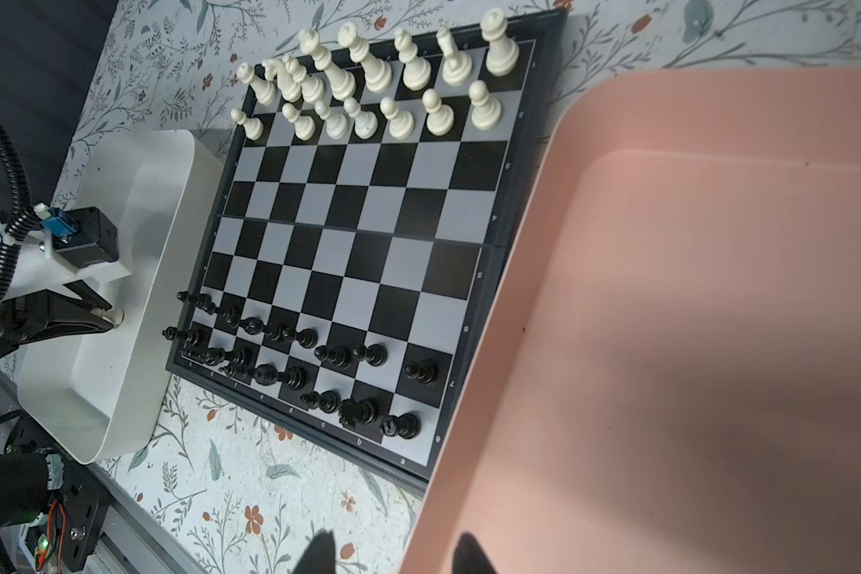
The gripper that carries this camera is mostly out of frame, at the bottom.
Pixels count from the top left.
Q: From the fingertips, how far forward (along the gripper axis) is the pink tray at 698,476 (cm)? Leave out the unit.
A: 5.4
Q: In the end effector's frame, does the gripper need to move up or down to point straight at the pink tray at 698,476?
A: down
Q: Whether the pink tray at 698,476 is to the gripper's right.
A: Yep
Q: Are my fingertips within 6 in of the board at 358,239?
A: Nope
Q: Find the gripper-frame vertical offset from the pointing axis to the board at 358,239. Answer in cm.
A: 2.8 up
